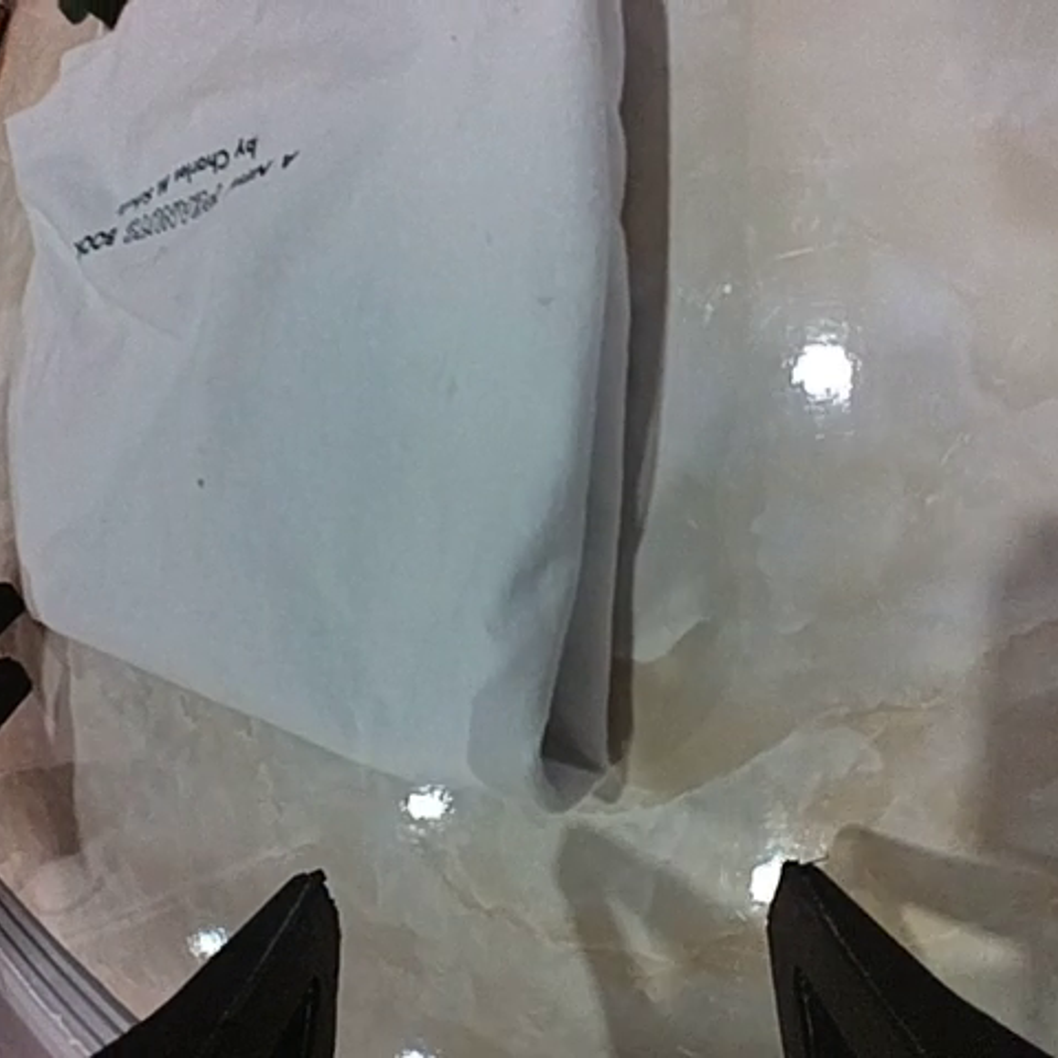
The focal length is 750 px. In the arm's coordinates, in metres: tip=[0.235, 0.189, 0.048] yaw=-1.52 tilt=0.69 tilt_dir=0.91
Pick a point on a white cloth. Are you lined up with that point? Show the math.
White cloth: pixel (314, 428)
Going straight down, the gripper lands at: (668, 818)
Gap right in the image ≈ -0.076 m
Gap up in the image ≈ 0.074 m
Image right, in the arm's axes = (cos(yaw), sin(yaw)) = (cos(-1.52), sin(-1.52)) = (0.051, -0.999)
Image up, in the arm's axes = (-sin(yaw), cos(yaw)) = (0.999, 0.051)
Move = gap right × image right + gap up × image up = -0.076 × (0.051, -0.999) + 0.074 × (0.999, 0.051) = (0.070, 0.080) m
New position = tip + move = (0.235, 0.189) + (0.070, 0.080) = (0.305, 0.269) m
Length of the move = √(0.070² + 0.080²) = 0.106 m
Lined up (within 0.02 m)? 0.106 ≥ 0.02, so no
